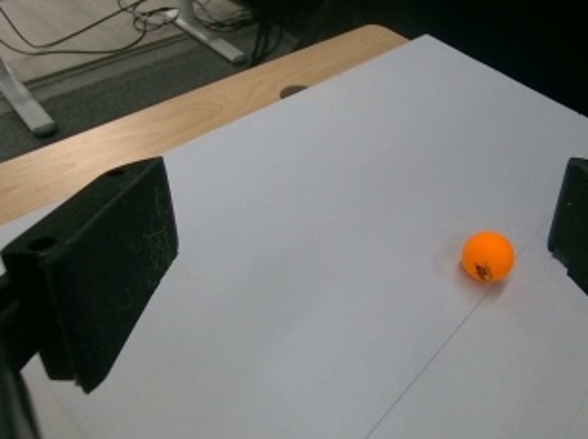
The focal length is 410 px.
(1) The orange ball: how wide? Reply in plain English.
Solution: The orange ball is roughly 3.7 centimetres across.
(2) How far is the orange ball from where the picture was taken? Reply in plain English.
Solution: The estimated depth of the orange ball from the camera is 31.6 centimetres.
